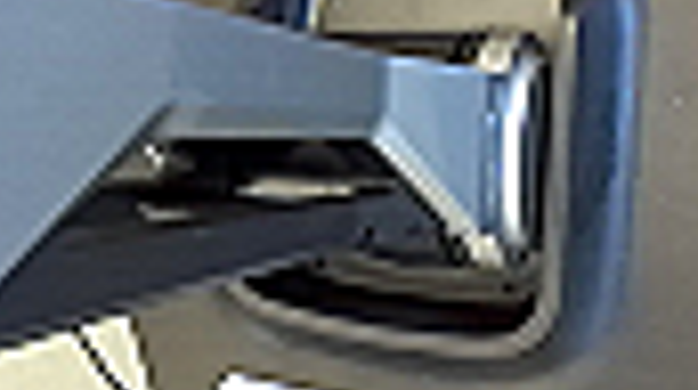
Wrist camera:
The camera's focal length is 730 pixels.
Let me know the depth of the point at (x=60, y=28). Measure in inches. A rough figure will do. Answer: 6
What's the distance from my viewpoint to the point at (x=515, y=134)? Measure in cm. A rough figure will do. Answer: 33
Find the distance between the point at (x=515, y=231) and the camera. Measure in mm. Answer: 332
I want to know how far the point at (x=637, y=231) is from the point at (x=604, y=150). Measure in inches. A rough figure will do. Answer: 2
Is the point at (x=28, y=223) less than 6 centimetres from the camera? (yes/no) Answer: No
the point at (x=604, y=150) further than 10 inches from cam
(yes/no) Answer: Yes
